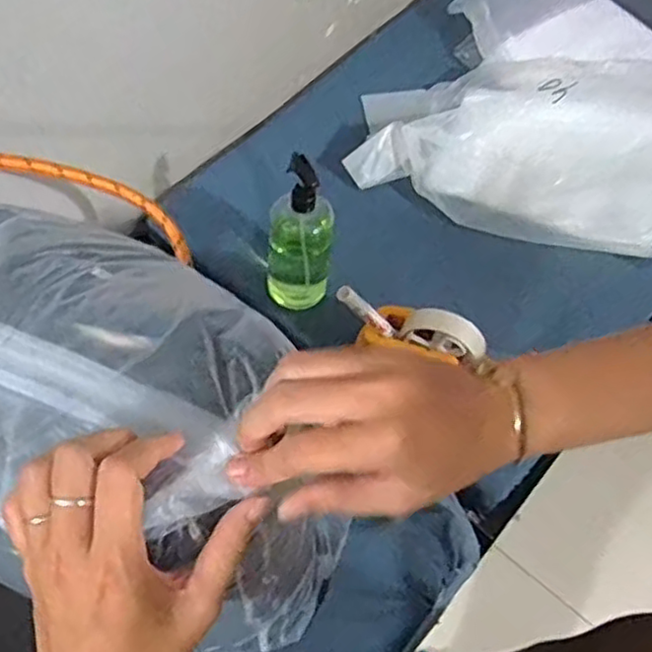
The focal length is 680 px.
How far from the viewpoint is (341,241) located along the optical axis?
0.985 m

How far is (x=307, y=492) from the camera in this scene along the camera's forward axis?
1.058 feet

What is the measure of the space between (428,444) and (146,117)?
0.675m

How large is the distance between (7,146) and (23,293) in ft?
1.273

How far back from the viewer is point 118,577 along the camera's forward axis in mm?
278

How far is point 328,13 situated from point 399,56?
14.7 centimetres

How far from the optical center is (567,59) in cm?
98.6

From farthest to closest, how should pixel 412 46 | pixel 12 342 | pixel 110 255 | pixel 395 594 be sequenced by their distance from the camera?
1. pixel 412 46
2. pixel 395 594
3. pixel 110 255
4. pixel 12 342

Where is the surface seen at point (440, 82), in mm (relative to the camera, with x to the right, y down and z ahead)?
(170, -362, 1017)

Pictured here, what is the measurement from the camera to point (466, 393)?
32.3cm

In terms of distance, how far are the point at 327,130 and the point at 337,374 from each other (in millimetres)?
761

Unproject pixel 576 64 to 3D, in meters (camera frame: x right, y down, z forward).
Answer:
(0.357, -0.372, 0.976)

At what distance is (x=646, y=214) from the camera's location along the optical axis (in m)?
0.832

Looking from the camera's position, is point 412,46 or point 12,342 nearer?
point 12,342

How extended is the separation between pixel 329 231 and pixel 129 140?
28.0 centimetres

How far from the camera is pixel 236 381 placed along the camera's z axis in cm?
34.7

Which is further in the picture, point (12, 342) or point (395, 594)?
point (395, 594)

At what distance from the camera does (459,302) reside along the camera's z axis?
38.23 inches

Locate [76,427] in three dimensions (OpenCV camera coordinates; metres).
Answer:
(-0.123, 0.050, 0.338)

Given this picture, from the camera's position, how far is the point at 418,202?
936 mm

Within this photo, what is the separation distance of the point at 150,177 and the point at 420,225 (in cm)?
36.9

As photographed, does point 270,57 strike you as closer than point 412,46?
Yes

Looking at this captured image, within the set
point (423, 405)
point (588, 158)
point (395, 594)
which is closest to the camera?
point (423, 405)
